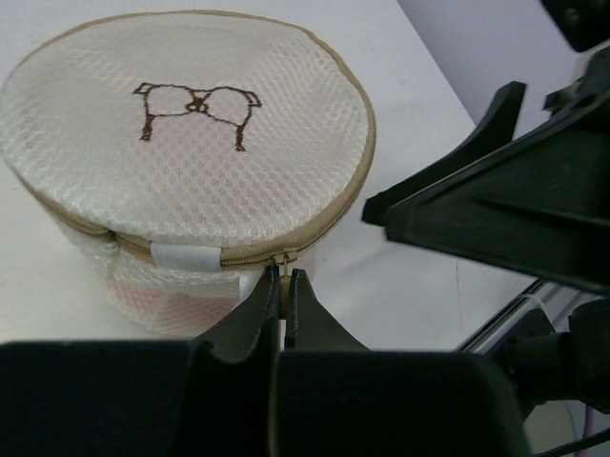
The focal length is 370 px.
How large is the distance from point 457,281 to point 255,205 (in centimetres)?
34.7

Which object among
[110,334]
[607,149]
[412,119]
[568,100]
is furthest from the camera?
[412,119]

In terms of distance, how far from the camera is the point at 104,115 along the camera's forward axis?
0.149 metres

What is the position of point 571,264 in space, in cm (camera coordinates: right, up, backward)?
(9.6, -1.2, -13.3)

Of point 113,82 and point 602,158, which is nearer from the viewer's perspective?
point 602,158

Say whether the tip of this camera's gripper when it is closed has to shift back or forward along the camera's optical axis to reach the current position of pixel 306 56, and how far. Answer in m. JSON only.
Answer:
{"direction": "forward", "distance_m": 0.041}

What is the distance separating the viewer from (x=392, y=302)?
36.7 cm

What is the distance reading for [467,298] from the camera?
1.386ft

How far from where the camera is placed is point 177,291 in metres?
0.152

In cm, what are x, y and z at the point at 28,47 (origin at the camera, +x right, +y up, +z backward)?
(-21.9, 14.6, -29.3)

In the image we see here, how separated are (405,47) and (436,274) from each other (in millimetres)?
387

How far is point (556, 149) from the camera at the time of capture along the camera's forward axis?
0.440 ft

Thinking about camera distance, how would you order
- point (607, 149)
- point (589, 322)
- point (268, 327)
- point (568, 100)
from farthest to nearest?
point (589, 322) → point (568, 100) → point (607, 149) → point (268, 327)

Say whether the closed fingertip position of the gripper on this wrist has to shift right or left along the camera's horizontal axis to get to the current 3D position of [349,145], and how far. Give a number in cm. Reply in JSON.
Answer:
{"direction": "right", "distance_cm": 2.7}

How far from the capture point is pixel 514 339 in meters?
0.408

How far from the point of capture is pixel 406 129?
0.499 meters

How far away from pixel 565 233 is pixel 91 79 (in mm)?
197

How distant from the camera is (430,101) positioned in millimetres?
560

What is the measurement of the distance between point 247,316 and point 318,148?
0.323 feet

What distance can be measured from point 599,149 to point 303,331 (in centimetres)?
12.7

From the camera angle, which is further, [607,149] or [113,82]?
[113,82]

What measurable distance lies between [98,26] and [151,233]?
10.6 centimetres

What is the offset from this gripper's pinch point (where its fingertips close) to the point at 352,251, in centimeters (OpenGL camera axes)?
(5.4, -0.3, -21.8)

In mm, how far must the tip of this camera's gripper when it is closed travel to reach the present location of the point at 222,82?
93

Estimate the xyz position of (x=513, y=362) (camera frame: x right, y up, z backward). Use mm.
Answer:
(219, -137, -386)

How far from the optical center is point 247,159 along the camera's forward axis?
0.155 meters

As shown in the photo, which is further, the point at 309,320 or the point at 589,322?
the point at 589,322
